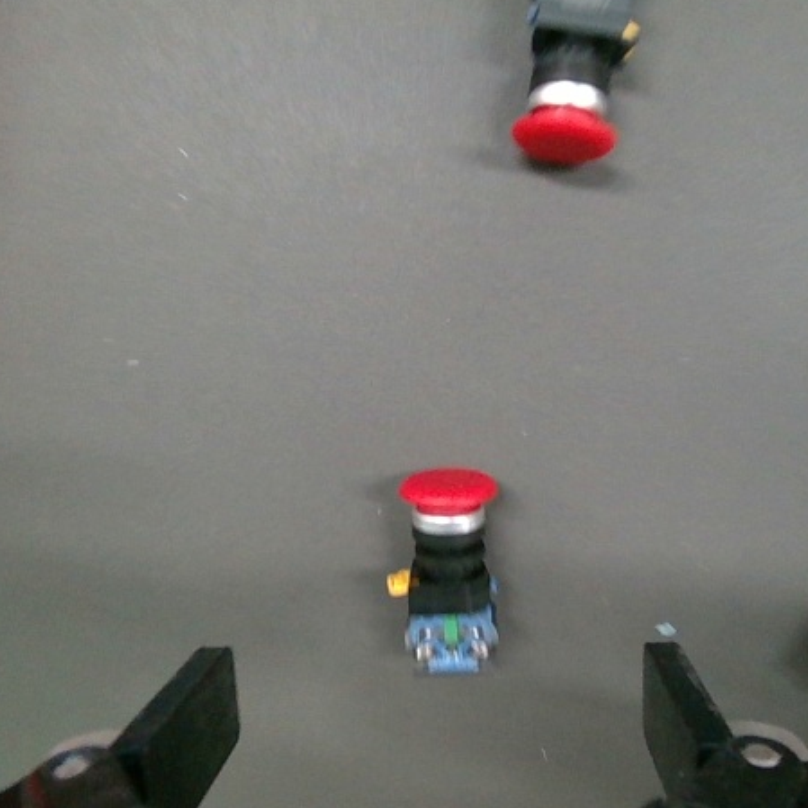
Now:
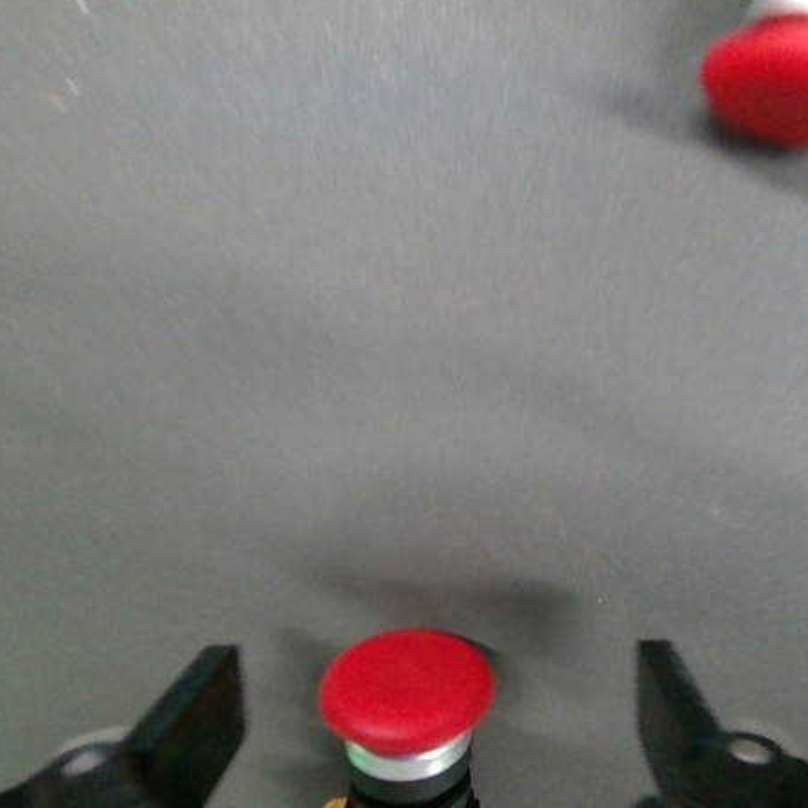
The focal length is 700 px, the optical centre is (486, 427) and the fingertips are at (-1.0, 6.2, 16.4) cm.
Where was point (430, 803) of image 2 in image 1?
[465, 550]
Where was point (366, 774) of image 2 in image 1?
[427, 534]
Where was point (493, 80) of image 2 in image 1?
[409, 156]
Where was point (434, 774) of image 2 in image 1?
[466, 532]
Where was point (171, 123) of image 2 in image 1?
[241, 208]
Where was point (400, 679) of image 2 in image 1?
[442, 481]
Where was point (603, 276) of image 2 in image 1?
[488, 248]
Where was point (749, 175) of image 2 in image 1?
[554, 182]
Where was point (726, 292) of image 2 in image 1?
[554, 245]
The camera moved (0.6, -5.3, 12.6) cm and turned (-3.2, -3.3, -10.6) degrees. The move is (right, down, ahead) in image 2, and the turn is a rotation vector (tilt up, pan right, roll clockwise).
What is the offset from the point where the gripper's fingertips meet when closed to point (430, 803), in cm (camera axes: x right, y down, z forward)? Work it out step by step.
Same point in image 1: (465, 550)
Lens distortion: small
Without the rotation = (465, 550) rotated by (3.2, 3.3, 10.6) degrees = (487, 508)
Parallax in y = 508 - 803 = -295 px
Pixels from centre = 508 - 427 = 81 px
Depth = (focal length · move down - pixels from centre · move ahead) / parallax = (700 · (-5.3) - 81 · 12.6) / (-295) = (-3710 - 1020.6) / (-295) = -4730.6 / (-295) = 16.0 cm
Right of the camera = (x - centre x) · depth / focal length = (430 - 486) · 16.0 / 700 = -1.3 cm
Down from the camera = (y - centre y) · depth / focal length = (803 - 427) · 16.0 / 700 = 8.6 cm
From the fingertips = (right, down, depth) - fingertips = (-1.3, 8.6, 16.0) - (-1.0, 6.2, 16.4) = (-0.3, 2.4, -0.4) cm
Between the fingers? no
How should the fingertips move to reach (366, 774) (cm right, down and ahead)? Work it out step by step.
Same point in image 1: (427, 534)
Lens distortion: small
Without the rotation = (427, 534) rotated by (3.2, 3.3, 10.6) degrees = (453, 485)
Parallax in y = 485 - 774 = -289 px
Pixels from centre = 485 - 427 = 58 px
Depth = (focal length · move down - pixels from centre · move ahead) / parallax = (700 · (-5.3) - 58 · 12.6) / (-289) = (-3710 - 730.8) / (-289) = -4440.8 / (-289) = 15.4 cm
Right of the camera = (x - centre x) · depth / focal length = (366 - 486) · 15.4 / 700 = -2.6 cm
Down from the camera = (y - centre y) · depth / focal length = (774 - 427) · 15.4 / 700 = 7.6 cm
From the fingertips = (right, down, depth) - fingertips = (-2.6, 7.6, 15.4) - (-1.0, 6.2, 16.4) = (-1.6, 1.4, -1.0) cm
Between the fingers? maybe
